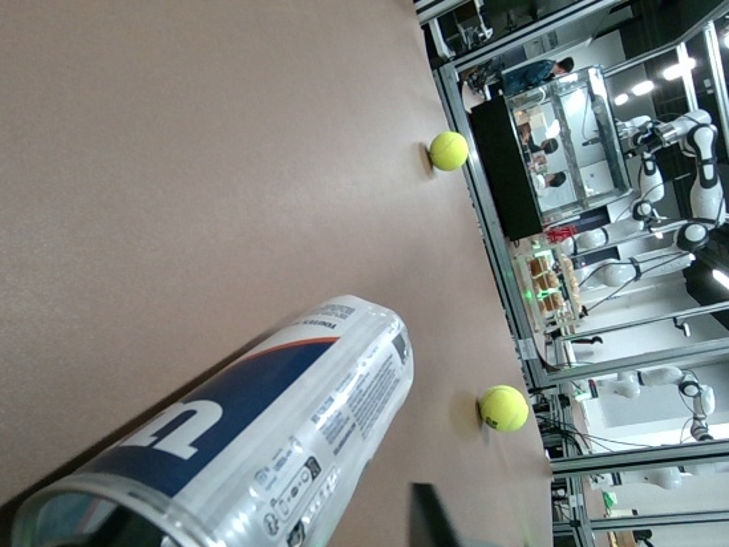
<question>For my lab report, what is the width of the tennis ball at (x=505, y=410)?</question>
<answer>~6.5 cm</answer>
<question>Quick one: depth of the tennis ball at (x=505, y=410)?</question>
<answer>~72.3 cm</answer>
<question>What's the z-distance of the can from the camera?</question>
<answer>~12.9 cm</answer>
